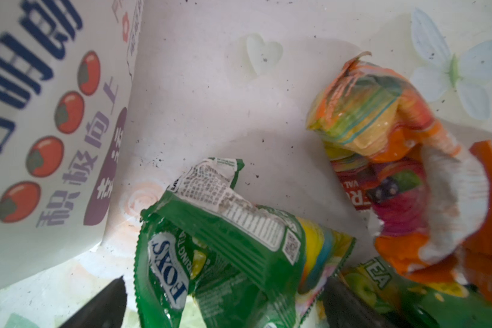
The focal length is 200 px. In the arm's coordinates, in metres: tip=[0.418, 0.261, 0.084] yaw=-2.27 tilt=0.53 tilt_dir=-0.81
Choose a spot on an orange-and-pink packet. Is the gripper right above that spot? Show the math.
Orange-and-pink packet: pixel (380, 146)
Spot straight below the gripper: (222, 290)
Offset right in the image ≈ 0.083 m
Offset up in the image ≈ 0.065 m
Image right, in the arm's axes = (cos(yaw), sin(yaw)) = (cos(-2.27), sin(-2.27)) = (-0.644, -0.765)
Image up, in the arm's axes = (-sin(yaw), cos(yaw)) = (0.765, -0.644)
Move = offset right * image right + offset up * image up = 0.083 * (-0.644, -0.765) + 0.065 * (0.765, -0.644) = (-0.004, -0.105) m
New position = tip + move = (0.418, 0.261) + (-0.004, -0.105) = (0.414, 0.156) m
Distance to move = sqrt((-0.004)^2 + (-0.105)^2) = 0.105 m
Lined up (within 0.02 m)? 0.105 >= 0.02, so no
